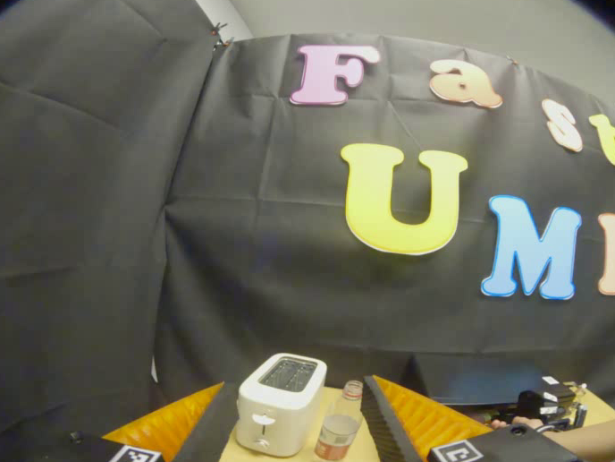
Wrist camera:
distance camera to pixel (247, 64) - 905 millimeters
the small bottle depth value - 359 millimeters
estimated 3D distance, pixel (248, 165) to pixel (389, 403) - 817 millimeters
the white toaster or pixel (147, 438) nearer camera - pixel (147, 438)
